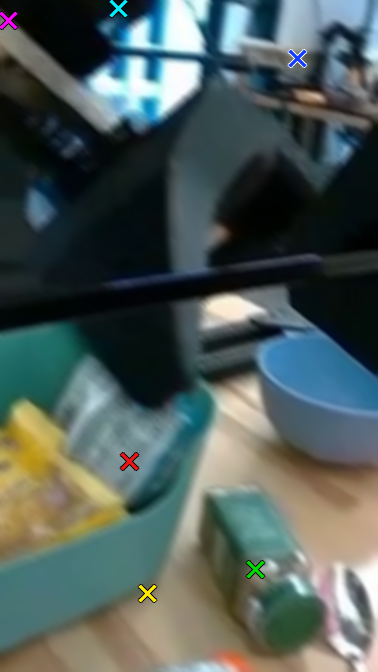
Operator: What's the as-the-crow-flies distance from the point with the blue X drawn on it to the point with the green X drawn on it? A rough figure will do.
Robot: Close to 387cm.
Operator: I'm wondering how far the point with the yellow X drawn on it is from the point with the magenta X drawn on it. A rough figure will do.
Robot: roughly 37cm
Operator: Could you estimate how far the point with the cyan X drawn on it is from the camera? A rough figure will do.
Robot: The point with the cyan X drawn on it sits about 15cm away.
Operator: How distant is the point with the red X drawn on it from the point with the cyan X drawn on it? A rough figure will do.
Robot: I get 31cm.
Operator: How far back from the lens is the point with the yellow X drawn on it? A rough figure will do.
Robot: Approximately 44cm.
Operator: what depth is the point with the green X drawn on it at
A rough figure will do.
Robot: Roughly 41cm from the viewpoint.
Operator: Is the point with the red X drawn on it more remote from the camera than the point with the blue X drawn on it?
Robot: No
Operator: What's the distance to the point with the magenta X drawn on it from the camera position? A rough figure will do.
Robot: That's 15cm.
